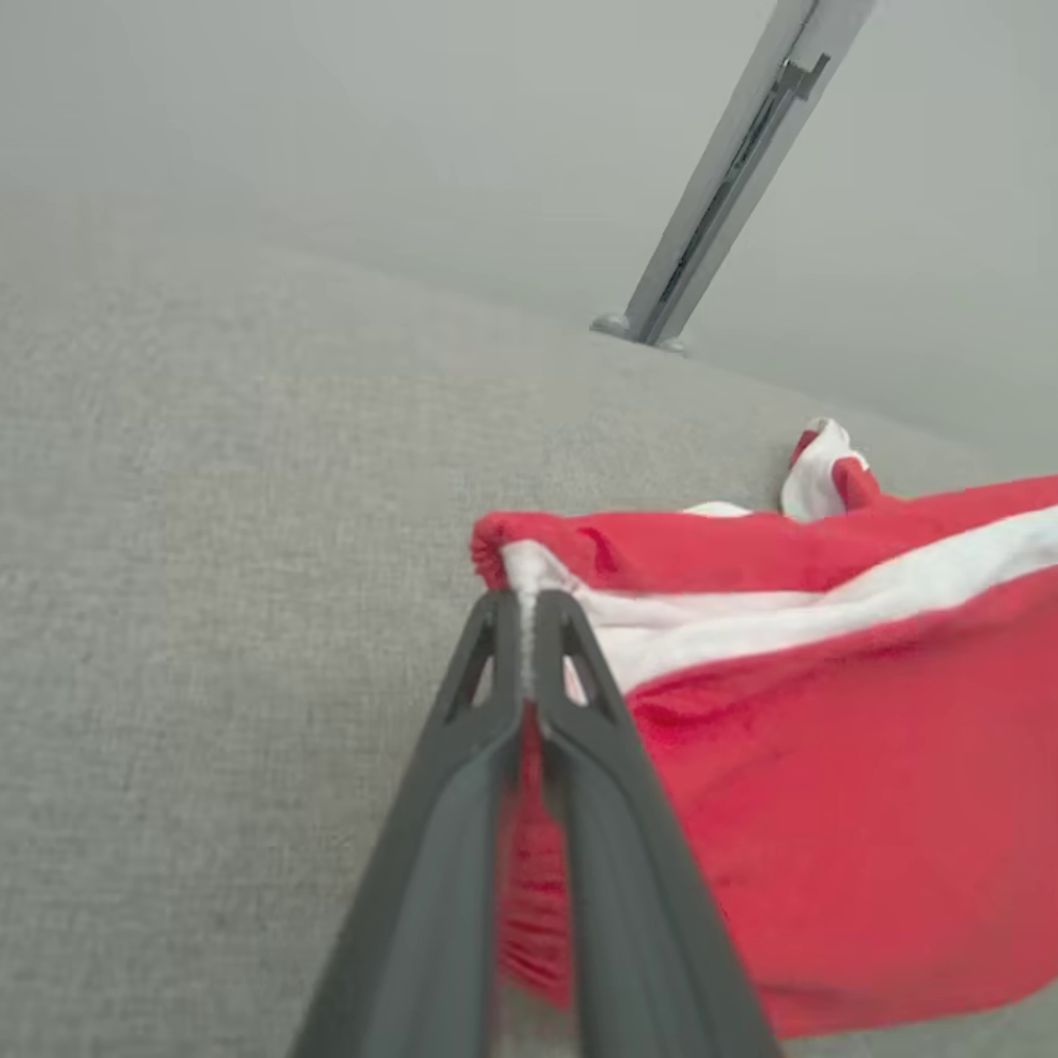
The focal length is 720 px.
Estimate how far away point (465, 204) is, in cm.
64.3
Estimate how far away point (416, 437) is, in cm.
27.3
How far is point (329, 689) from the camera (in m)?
0.190
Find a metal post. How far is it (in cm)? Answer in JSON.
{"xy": [719, 178], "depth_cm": 65.5}
